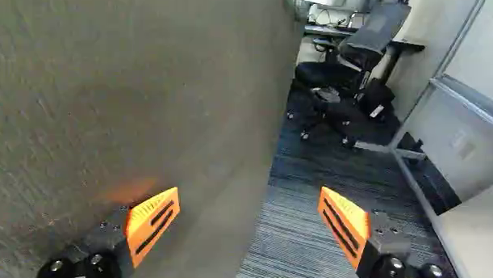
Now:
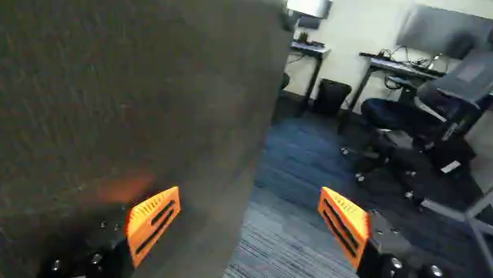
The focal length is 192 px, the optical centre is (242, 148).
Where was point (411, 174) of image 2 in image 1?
[346, 123]
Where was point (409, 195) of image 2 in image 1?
[345, 141]
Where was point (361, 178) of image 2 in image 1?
[305, 135]
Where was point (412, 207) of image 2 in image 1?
[348, 150]
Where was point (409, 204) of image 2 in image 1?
[345, 149]
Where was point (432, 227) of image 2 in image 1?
[364, 162]
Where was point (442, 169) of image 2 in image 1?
[371, 114]
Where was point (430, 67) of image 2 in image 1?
[349, 25]
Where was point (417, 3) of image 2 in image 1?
out of view
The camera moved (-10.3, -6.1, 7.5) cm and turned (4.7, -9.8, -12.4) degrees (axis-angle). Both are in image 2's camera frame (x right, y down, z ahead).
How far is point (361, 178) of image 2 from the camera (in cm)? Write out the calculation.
Same point in image 1: (305, 135)
Lens distortion: small
Corrected for the turn = (305, 135) rotated by (-4.7, 9.8, 12.4) degrees = (343, 169)
Disparity in x = 343 − 361 = -18 px
Pixels from centre = 343 − 242 = 101 px
Depth = (focal length × move right − pixels from centre × move ahead) ÷ disparity = (192 × (-10.3) − 101 × 7.5) ÷ (-18) = (-1977.6 − 757.5) ÷ (-18) = -2735.1 ÷ (-18) = 151.9 cm
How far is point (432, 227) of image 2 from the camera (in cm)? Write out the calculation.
Same point in image 1: (364, 162)
Lens distortion: too large to triangulate
Estimated depth ≈ 124.3 cm
